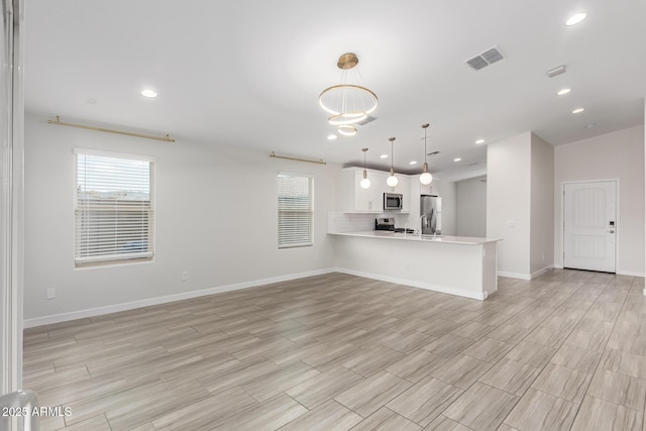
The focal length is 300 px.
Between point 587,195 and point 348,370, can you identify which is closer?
point 348,370

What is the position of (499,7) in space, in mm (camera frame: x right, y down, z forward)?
(1373, -1621, 2369)

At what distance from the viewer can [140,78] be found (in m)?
2.91

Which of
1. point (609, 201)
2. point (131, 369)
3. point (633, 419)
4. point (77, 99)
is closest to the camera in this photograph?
point (633, 419)

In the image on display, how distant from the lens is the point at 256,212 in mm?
5656

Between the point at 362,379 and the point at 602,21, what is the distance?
149 inches

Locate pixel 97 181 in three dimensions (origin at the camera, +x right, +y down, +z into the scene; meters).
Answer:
(-3.00, -0.46, 4.04)

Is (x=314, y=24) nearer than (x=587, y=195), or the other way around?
(x=314, y=24)

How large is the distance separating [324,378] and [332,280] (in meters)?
3.70

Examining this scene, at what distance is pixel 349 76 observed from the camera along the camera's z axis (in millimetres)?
3166

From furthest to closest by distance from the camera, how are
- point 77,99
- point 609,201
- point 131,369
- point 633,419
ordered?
point 609,201, point 77,99, point 131,369, point 633,419

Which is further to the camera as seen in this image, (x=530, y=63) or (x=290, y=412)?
(x=530, y=63)

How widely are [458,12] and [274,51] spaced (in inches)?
59.9

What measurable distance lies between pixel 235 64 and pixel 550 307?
508 centimetres

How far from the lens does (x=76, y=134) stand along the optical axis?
12.6 ft

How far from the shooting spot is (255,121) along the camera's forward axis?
4.25 meters

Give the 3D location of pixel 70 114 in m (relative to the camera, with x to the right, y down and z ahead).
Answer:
(-3.04, -1.22, 3.66)

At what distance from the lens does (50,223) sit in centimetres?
370

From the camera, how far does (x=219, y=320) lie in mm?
3842

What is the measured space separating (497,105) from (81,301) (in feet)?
20.6

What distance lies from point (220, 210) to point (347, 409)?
153 inches

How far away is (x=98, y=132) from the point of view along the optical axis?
4.01m

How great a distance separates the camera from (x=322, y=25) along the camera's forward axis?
93.3 inches
